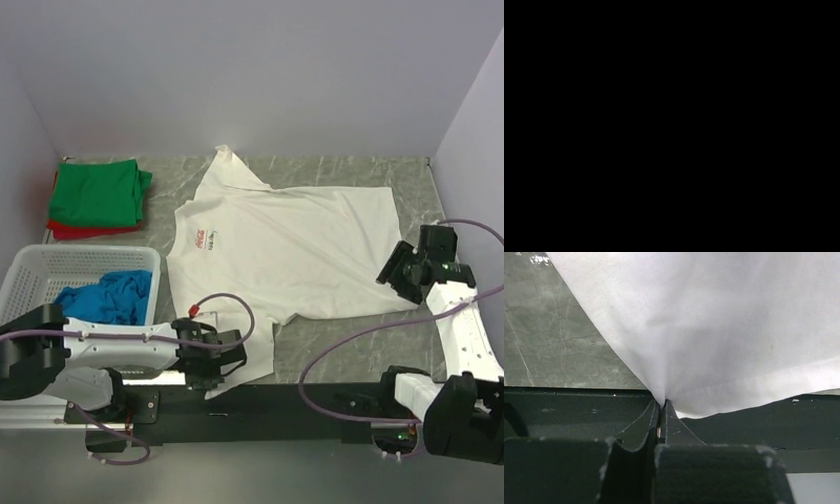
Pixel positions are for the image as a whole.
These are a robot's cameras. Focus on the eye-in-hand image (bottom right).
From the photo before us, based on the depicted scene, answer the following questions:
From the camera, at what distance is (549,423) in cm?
16.2

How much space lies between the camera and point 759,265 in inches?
3.79

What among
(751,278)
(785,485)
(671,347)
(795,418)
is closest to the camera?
(785,485)

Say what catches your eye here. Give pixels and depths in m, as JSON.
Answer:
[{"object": "white cloth", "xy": [724, 331], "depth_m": 0.117}]

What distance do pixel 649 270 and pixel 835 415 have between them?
0.19 m

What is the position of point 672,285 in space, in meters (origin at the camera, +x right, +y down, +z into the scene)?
(0.000, -0.046, 0.100)

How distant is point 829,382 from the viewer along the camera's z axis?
0.14m

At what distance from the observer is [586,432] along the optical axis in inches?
6.66

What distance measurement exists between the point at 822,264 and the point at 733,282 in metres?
0.04

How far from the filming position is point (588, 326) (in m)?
0.11

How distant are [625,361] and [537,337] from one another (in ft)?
0.17

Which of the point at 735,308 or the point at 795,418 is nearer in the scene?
the point at 735,308

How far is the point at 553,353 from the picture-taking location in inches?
4.86

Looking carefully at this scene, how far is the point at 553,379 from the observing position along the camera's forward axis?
136mm

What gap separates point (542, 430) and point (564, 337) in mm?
94

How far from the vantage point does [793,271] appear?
0.10 metres

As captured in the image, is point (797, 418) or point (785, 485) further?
point (797, 418)

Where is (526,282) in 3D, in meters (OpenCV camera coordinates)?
(-0.069, -0.046, 0.098)
